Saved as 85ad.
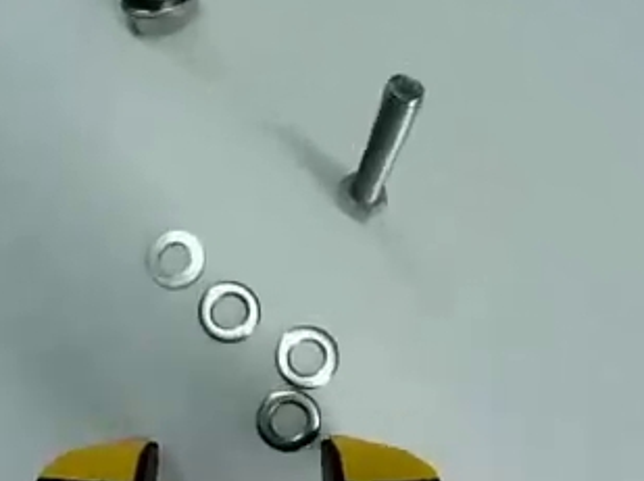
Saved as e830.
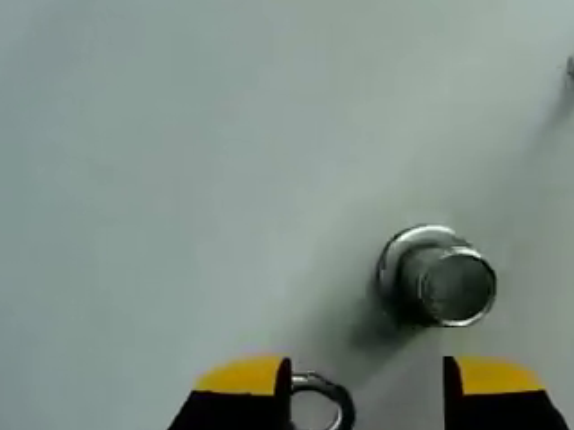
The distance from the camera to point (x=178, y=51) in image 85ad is 0.169 m.
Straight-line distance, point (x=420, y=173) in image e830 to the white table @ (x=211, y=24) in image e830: 0.129 m.
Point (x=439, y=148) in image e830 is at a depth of 0.145 m.
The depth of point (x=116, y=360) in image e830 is 0.170 m.
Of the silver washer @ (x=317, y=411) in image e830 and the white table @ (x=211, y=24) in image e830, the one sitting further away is the white table.
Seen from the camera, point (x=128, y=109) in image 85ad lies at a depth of 0.156 m.
